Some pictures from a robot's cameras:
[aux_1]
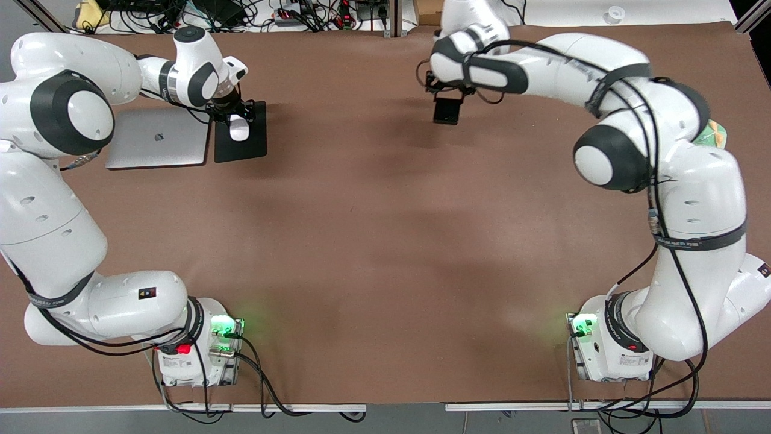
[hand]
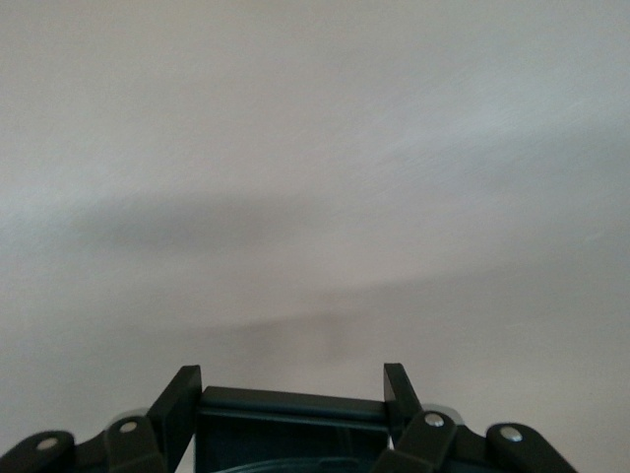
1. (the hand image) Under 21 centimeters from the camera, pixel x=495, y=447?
yep
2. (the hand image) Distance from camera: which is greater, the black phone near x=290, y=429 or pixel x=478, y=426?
pixel x=478, y=426
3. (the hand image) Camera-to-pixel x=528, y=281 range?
~24.0 centimeters
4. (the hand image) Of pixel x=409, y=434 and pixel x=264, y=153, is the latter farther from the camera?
yep
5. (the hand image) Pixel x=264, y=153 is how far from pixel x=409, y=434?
~17.0 centimeters
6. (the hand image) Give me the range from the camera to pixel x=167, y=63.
~21.7 centimeters
